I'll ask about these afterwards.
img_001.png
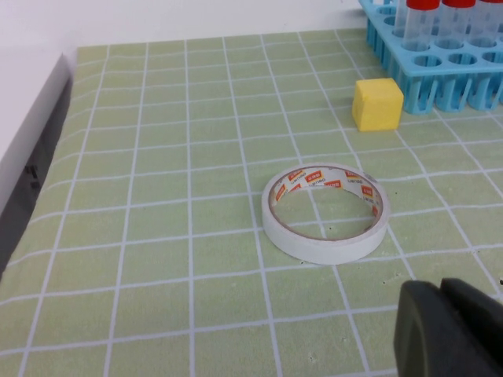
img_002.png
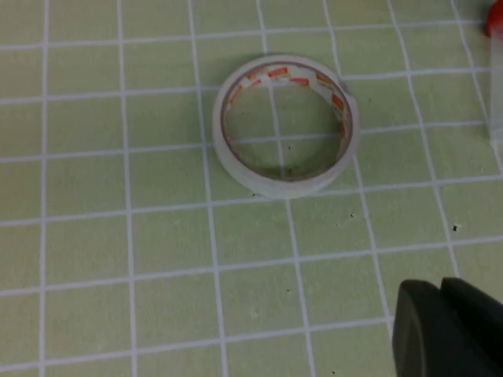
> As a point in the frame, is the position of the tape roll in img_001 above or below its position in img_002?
below
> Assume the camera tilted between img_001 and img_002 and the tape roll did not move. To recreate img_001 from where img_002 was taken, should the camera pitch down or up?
up
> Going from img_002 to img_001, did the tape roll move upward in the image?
no
